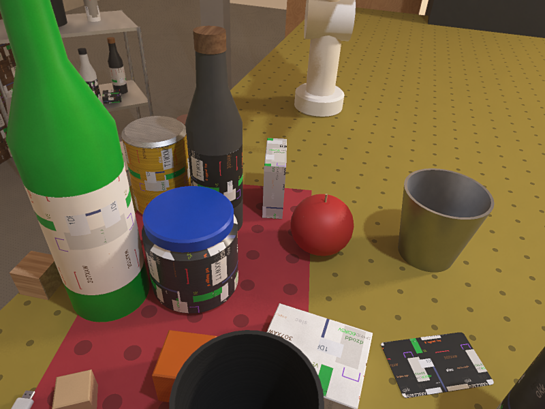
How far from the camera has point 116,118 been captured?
2.319m

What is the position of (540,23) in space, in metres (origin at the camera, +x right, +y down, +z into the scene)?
(0.823, -0.555, 1.258)

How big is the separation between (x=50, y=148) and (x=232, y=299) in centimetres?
22.6

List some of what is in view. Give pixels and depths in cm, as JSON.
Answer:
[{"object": "jar", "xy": [191, 248], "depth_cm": 35.2}, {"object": "block", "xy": [37, 275], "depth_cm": 39.6}, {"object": "plug", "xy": [24, 401], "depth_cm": 32.7}, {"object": "bottle", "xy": [214, 122], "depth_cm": 40.6}]

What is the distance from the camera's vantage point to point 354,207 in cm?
55.4

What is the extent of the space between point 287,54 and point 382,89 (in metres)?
0.287

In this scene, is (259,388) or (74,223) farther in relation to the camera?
(74,223)

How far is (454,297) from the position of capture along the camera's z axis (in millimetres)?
437

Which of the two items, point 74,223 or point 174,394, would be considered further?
point 74,223

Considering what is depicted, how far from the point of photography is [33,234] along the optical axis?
5.063 feet

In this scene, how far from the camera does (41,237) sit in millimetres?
1533

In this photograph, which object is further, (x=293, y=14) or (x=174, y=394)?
(x=293, y=14)

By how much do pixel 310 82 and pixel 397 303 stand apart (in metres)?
0.464

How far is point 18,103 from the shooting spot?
0.274m

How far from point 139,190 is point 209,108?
0.154 meters

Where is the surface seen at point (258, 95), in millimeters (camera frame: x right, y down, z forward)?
(-29, -223, 837)

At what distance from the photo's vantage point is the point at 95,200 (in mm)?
315

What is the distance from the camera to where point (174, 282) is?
0.374 metres
